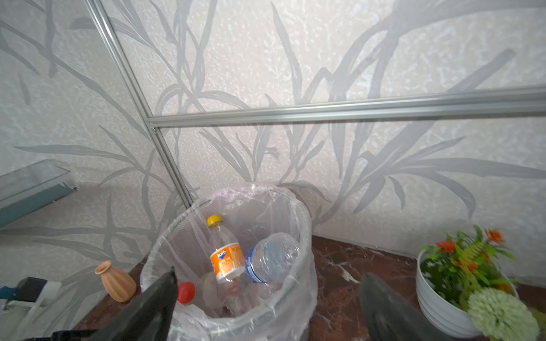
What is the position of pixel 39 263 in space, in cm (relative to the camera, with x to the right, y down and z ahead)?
(-63.2, 23.9, 53.4)

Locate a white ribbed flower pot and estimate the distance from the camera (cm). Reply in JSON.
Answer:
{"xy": [437, 307], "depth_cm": 34.4}

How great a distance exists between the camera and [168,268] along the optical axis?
32.7 cm

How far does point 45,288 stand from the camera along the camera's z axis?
0.303m

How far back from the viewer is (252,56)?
1.525 feet

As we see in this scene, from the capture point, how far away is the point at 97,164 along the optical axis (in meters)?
0.629

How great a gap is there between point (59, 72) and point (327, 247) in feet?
2.956

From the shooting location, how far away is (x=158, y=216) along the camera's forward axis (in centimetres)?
82.1

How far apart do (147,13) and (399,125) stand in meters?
0.695

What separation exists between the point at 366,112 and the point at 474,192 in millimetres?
278

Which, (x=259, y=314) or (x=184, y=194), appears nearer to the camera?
(x=259, y=314)

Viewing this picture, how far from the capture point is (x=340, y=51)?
38.2cm

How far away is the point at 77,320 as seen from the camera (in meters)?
0.609

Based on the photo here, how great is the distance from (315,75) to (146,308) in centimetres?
45.6

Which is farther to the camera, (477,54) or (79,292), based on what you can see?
(79,292)

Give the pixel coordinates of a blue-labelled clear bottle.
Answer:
[270, 256]

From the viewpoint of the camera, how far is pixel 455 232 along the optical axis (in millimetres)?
454

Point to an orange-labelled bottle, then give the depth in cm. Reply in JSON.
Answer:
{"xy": [226, 259], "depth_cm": 34.9}

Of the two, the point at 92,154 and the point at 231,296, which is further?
the point at 92,154

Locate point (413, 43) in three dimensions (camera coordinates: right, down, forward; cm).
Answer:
(25.4, -20.7, 33.0)
